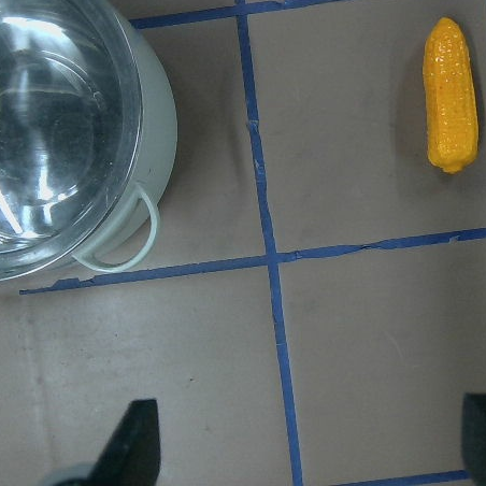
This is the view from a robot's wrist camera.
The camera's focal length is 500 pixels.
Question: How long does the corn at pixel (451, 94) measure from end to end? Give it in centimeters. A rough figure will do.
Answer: About 14 centimeters.

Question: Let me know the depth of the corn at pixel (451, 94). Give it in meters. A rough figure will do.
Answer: About 0.44 meters.

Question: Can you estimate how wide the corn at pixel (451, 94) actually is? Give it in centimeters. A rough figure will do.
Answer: About 4 centimeters.

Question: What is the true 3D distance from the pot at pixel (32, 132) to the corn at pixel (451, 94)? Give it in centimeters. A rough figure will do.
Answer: About 34 centimeters.

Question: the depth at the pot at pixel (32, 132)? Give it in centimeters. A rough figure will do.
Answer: About 37 centimeters.

